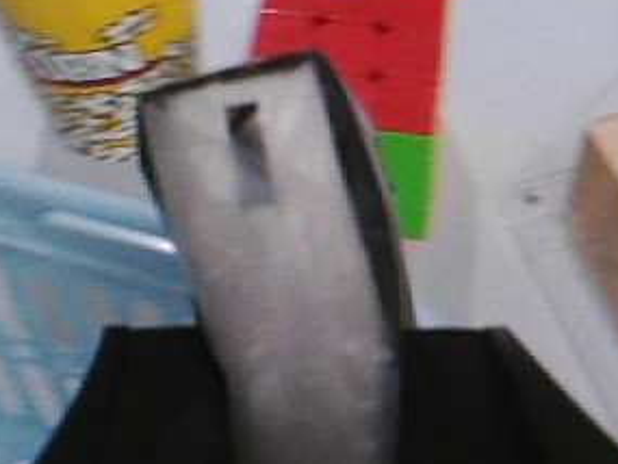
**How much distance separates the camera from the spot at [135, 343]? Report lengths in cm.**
10.9

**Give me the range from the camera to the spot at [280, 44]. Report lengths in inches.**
18.6

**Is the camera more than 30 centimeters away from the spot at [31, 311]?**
Yes

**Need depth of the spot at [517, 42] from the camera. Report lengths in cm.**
59.5

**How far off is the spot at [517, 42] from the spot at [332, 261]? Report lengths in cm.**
51.2

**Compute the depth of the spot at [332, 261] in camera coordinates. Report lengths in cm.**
10.7

